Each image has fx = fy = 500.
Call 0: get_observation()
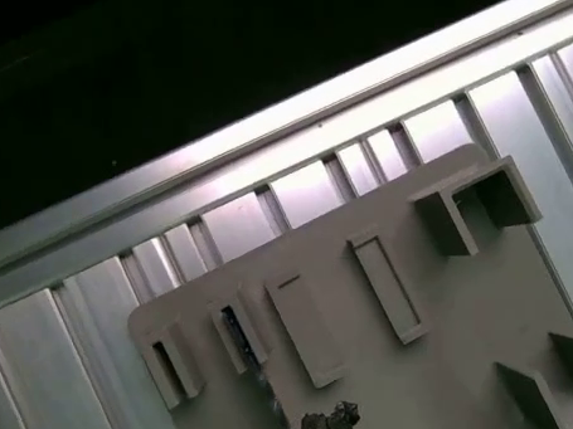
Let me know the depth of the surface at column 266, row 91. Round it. Around 43 inches.
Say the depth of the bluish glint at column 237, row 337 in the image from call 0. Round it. Around 9 inches.
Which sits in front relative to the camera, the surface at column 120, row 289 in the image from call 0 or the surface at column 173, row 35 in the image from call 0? The surface at column 120, row 289 in the image from call 0.
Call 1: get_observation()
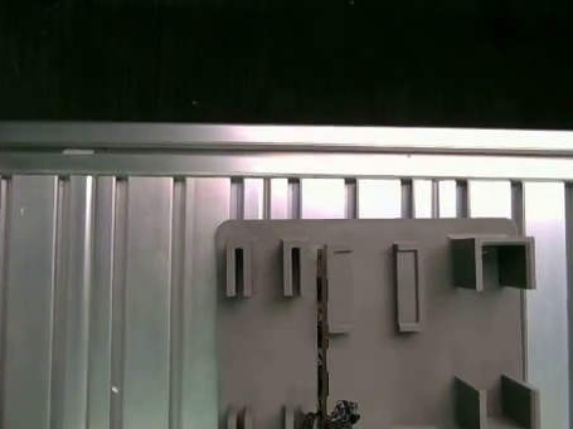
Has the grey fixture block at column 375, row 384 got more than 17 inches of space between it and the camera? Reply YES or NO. NO.
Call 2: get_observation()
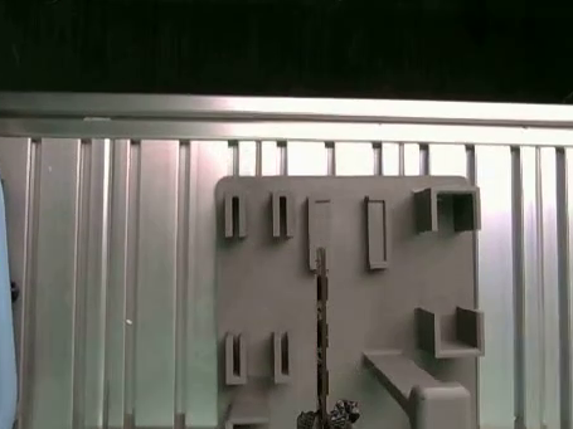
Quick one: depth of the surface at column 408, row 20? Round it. Around 49 inches.
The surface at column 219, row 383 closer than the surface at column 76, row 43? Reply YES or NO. YES.
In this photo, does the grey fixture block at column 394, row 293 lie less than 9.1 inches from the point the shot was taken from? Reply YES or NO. NO.
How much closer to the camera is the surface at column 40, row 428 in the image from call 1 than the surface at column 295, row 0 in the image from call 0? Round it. 30 inches.
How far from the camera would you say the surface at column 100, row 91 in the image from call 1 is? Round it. Around 45 inches.
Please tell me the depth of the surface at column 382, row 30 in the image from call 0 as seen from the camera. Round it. Around 43 inches.
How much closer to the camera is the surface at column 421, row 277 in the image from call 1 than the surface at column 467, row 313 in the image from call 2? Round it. 2 inches.
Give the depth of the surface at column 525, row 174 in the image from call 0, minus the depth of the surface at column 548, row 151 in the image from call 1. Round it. -3 inches.
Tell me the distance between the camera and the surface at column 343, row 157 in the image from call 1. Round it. Around 14 inches.
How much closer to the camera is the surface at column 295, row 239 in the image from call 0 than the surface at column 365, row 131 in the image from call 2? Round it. 6 inches.
